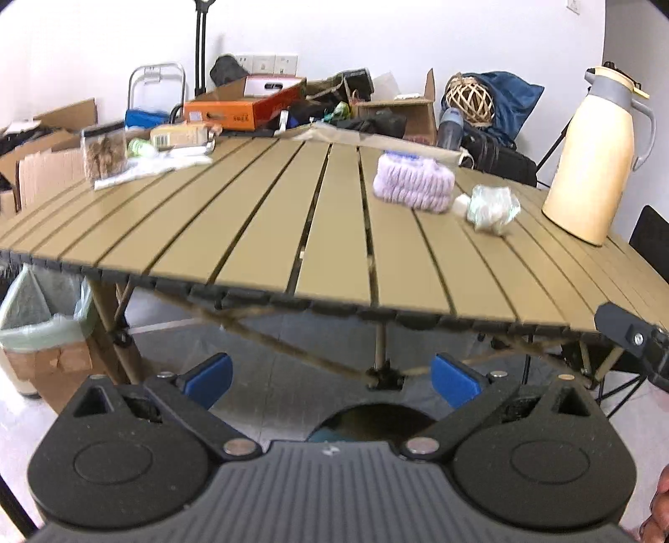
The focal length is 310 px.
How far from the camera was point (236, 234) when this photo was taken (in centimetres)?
28.2

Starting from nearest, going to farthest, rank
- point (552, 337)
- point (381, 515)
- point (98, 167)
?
point (381, 515)
point (552, 337)
point (98, 167)

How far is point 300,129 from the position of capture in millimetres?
690

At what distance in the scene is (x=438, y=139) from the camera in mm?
775

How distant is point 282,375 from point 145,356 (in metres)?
0.384

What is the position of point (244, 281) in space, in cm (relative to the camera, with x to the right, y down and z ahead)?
(-6.6, 0.2, 22.5)

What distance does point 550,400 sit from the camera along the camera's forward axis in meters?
0.070

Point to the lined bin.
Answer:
(40, 317)

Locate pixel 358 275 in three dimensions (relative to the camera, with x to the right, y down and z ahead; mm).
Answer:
(20, -2, 247)

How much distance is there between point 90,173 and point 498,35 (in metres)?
1.439

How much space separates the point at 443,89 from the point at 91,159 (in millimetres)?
1195

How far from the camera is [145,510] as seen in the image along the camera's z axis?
3.5 centimetres

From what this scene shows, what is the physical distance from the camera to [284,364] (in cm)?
77.8

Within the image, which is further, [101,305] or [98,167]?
[98,167]

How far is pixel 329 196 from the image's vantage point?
0.384 meters

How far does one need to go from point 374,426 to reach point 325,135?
0.621 m

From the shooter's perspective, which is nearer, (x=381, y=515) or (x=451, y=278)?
(x=381, y=515)

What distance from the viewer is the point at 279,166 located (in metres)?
0.478

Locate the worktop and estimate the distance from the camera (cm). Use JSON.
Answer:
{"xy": [259, 225], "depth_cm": 30.1}
